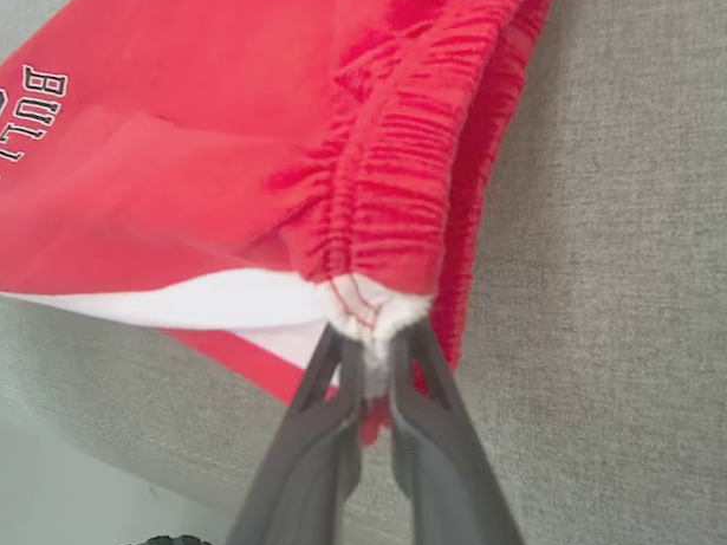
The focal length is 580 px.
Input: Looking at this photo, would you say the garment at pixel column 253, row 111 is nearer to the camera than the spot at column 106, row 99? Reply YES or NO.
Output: YES.
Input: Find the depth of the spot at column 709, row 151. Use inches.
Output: 5.1 inches.
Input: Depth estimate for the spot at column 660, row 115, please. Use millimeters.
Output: 138 millimeters.
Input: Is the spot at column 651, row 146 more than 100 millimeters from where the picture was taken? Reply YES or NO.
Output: YES.
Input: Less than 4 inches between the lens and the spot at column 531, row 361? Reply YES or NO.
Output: NO.
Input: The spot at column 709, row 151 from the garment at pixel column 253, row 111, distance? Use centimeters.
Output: 13.0 centimeters.
